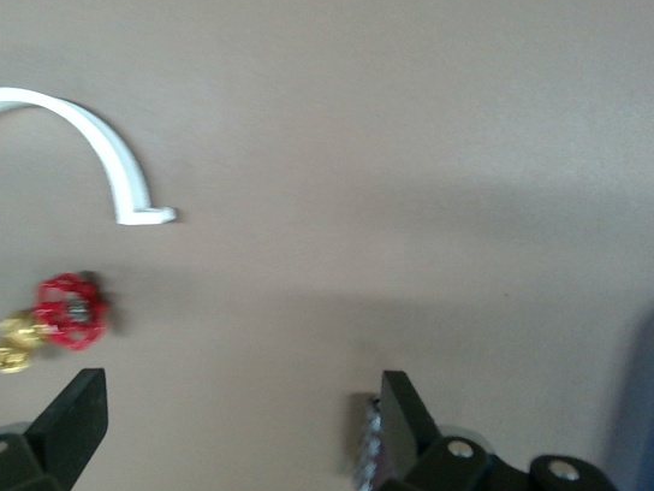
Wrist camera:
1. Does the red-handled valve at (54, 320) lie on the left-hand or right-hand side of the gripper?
Left.
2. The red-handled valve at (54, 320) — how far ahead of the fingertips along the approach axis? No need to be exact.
Roughly 12 centimeters.
